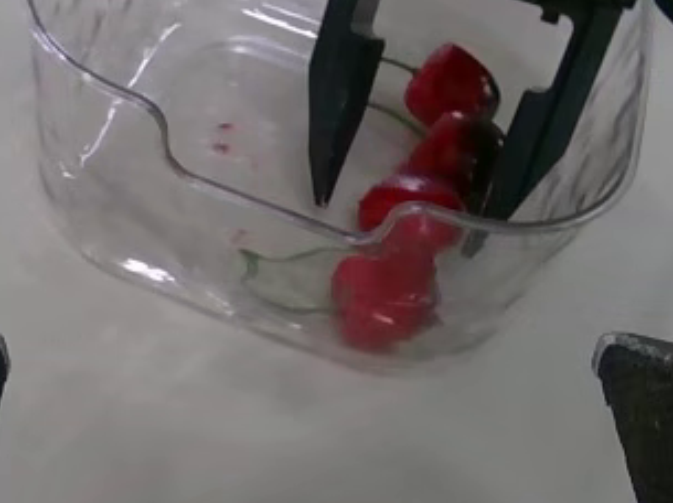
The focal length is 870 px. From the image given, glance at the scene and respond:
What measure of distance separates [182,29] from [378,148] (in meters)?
0.081

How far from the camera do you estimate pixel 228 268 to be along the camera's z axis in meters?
0.249

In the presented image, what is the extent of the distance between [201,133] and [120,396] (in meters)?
0.098

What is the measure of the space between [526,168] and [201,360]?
0.329ft

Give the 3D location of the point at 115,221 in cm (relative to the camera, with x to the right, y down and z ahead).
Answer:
(-6.4, -0.9, 24.6)

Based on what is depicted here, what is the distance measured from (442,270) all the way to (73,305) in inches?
3.91

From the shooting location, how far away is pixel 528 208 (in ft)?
0.922

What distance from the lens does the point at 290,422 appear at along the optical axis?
226 mm

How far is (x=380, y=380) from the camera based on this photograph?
24.2 centimetres

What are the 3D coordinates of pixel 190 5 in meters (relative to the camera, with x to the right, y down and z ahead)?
(-0.053, -0.088, 0.313)

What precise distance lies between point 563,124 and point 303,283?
0.267ft

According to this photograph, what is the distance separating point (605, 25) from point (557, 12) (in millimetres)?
13

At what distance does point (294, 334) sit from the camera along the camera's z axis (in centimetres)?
24.4

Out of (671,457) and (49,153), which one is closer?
(671,457)

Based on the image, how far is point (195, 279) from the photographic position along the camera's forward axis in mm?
244

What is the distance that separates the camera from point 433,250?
0.741 ft

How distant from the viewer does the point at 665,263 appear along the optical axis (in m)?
0.303

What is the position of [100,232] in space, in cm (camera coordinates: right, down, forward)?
(-6.7, -0.5, 24.2)

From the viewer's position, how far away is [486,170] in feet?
0.887

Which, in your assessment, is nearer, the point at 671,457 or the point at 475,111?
the point at 671,457
